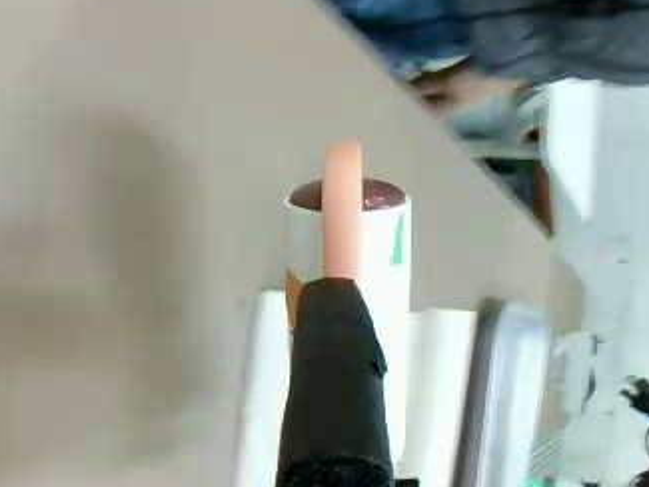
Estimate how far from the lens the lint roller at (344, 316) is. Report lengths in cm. 16.2cm
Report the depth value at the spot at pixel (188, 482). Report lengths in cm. 31.2cm
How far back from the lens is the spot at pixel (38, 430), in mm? 233mm
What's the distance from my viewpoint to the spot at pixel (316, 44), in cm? 39.3cm
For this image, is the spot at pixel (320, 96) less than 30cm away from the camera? Nope
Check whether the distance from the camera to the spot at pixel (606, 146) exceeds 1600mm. Yep
